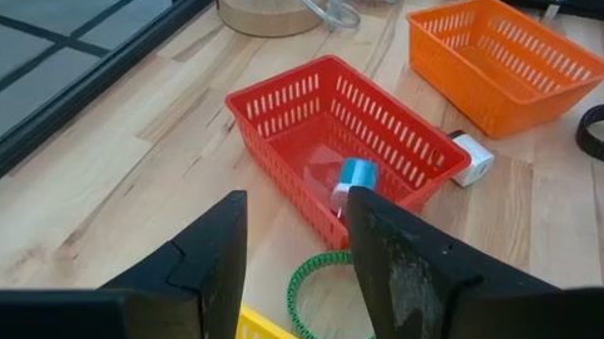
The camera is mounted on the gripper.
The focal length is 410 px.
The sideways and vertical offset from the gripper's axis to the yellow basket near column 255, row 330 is 0.6 inches to the left and 4.2 inches down.
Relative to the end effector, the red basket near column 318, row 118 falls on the right.
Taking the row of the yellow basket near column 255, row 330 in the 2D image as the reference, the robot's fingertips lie above it.
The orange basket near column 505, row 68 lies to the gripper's right.
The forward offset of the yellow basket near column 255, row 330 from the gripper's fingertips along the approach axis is 2.4 inches.
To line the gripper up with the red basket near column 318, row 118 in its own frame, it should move 1.6 inches to the right and 2.4 inches down.
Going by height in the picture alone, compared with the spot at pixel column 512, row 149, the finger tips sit lower.
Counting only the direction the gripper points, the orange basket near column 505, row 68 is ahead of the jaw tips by 12.9 inches.
